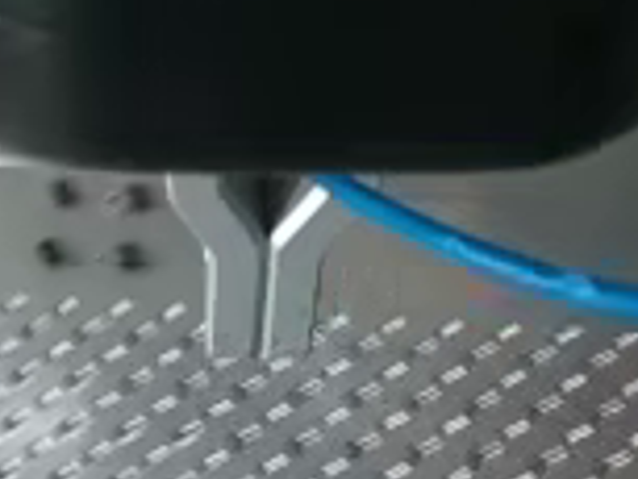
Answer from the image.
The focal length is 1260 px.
**Question:** Distance from camera to the spot at (x=39, y=168): does it exceed 200 mm? Yes or no?
**Answer:** yes

**Question:** Tell me the distance from the viewpoint to the spot at (x=394, y=272). [mm] No need to be exact.
**Answer:** 475

**Question:** In this image, which is closer: the spot at (x=193, y=460) or the spot at (x=606, y=197)?
**Answer:** spot at (x=193, y=460)

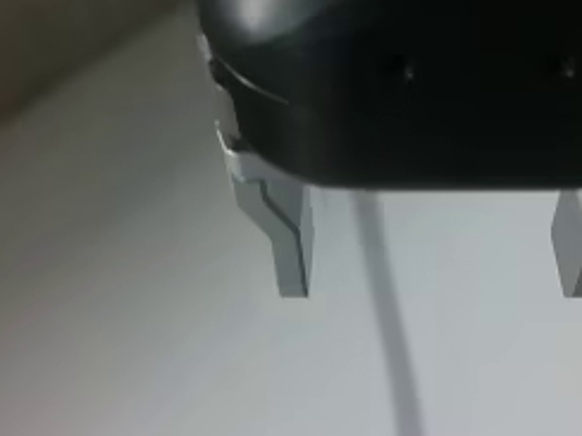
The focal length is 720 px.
**Question:** Distance from camera to the spot at (x=84, y=287): does it exceed 200 mm? Yes or no?
**Answer:** yes

**Question:** Tell me the distance from the viewpoint to the spot at (x=380, y=356). [mm] No need to be exact.
**Answer:** 387

**Question:** In this image, which is closer: the spot at (x=165, y=132) or the spot at (x=351, y=232)?
**Answer:** spot at (x=351, y=232)

